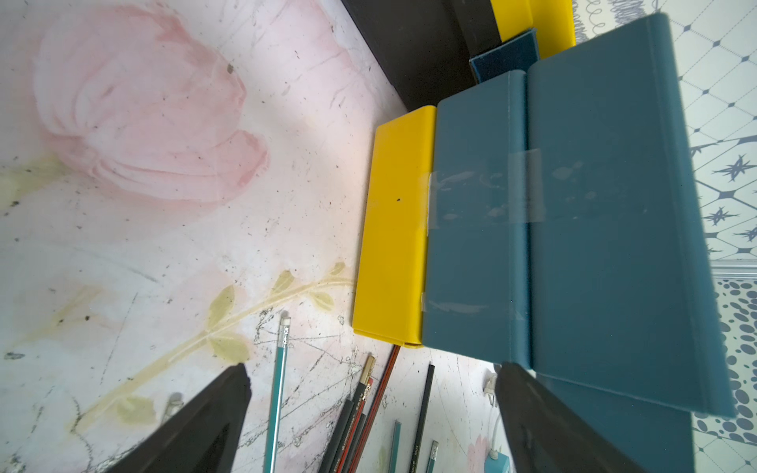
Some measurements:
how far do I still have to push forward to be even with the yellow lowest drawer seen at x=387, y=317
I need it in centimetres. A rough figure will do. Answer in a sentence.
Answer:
The fingertips would come level with the yellow lowest drawer seen at x=387, y=317 after a forward move of 10 centimeters.
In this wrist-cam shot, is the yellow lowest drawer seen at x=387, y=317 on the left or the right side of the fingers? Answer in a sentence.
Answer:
With the gripper as reference, the yellow lowest drawer seen at x=387, y=317 sits to the right.
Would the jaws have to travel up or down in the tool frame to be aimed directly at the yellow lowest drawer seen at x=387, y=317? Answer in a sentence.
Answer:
For pointing at the yellow lowest drawer seen at x=387, y=317, the required vertical shift in the gripper's frame is down.
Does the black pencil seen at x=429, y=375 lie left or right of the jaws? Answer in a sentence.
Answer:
To reach the black pencil seen at x=429, y=375, the hand has to go right.
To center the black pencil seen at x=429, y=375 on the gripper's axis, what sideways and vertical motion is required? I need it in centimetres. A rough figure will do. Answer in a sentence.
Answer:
The alignment correction needed for the black pencil seen at x=429, y=375 in the gripper's own frame is 8 centimeters to the right and 24 centimeters down.
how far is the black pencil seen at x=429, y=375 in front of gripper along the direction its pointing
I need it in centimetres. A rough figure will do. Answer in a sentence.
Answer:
Only counting the approach direction, the black pencil seen at x=429, y=375 is forward of the fingertip plane by 17 centimeters.
